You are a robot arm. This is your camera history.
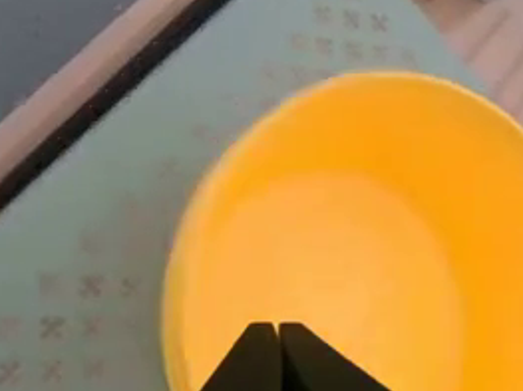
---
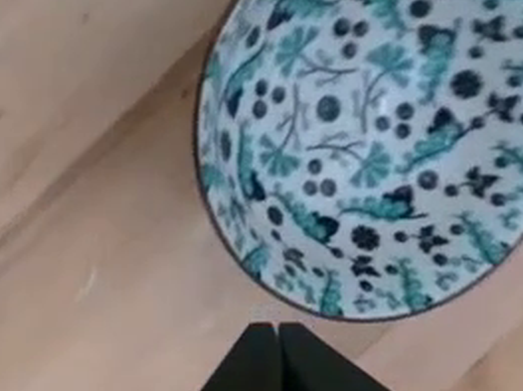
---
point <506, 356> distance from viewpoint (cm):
30
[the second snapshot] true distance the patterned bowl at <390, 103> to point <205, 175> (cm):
9
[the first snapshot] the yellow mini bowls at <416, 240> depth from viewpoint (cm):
20
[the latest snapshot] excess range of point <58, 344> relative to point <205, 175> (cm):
6
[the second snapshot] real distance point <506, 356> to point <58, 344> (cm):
20
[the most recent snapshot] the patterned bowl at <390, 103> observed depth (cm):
23
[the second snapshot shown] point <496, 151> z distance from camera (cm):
22
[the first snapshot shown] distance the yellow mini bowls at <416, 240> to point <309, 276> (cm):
4
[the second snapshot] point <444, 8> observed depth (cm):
22
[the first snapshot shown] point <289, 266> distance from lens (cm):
19
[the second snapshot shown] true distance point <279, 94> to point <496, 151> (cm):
8
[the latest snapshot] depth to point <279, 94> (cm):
22
